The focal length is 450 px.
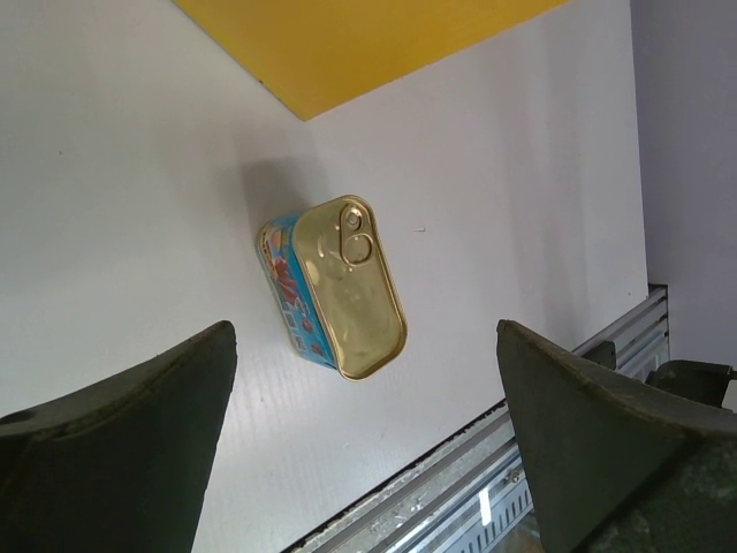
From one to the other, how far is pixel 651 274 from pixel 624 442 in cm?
74.2

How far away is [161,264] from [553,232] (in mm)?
393

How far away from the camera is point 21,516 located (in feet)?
0.204

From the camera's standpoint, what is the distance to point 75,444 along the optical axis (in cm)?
7.0

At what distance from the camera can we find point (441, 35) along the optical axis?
182 millimetres

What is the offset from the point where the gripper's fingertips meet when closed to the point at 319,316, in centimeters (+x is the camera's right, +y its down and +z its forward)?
(-2.6, 0.2, 8.9)

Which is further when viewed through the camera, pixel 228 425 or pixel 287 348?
pixel 287 348

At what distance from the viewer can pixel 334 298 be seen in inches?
9.60

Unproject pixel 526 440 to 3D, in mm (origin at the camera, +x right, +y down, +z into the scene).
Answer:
(42, 44, 120)

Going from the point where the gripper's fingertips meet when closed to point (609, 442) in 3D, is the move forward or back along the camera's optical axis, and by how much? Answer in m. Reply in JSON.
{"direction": "back", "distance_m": 0.072}

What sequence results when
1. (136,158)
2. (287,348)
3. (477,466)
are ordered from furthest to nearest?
(477,466) → (287,348) → (136,158)

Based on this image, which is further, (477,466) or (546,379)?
(477,466)

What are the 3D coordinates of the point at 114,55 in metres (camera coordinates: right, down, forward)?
(-0.125, -0.108, 0.215)

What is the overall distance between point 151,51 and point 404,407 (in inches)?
11.12

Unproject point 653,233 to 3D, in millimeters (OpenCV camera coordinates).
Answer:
(433, -68, 682)

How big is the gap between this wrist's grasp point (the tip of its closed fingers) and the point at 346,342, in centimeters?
10.1

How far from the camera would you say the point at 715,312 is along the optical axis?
0.648 m

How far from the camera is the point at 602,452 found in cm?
8.0

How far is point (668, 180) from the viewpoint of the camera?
650 millimetres

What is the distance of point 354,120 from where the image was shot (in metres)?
0.308

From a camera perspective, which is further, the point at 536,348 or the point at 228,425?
the point at 228,425

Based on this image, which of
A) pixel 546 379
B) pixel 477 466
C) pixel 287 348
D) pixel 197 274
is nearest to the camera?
pixel 546 379

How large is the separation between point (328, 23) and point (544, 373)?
178mm

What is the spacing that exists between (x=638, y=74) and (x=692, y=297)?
0.340 metres

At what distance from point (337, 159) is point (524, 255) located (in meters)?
0.233

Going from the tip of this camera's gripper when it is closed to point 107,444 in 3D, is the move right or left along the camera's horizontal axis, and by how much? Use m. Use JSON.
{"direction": "left", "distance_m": 0.045}

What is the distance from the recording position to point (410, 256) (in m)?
0.345
